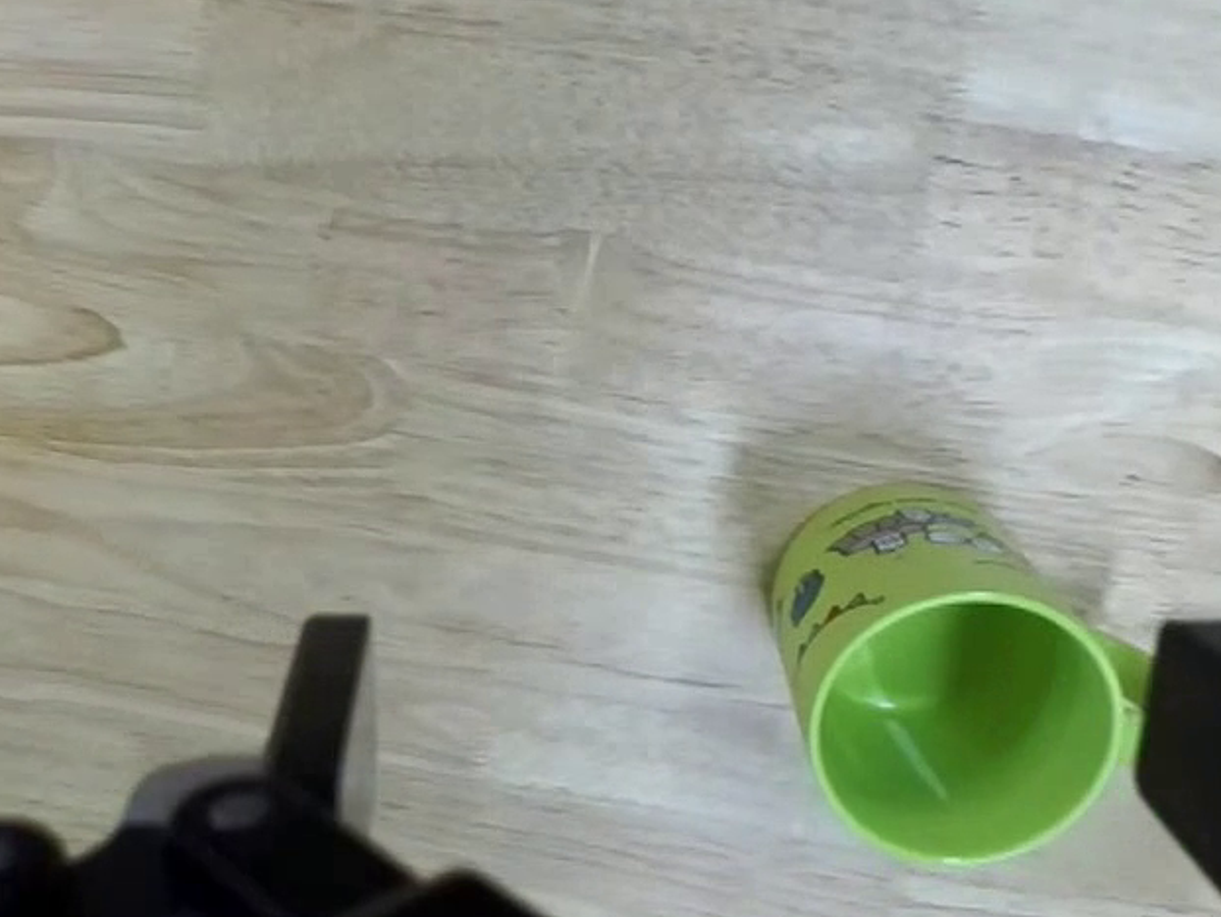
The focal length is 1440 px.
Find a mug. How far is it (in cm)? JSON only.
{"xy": [902, 607], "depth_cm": 38.9}
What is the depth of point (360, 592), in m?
0.50
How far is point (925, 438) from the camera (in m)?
0.47
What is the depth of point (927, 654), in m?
0.49
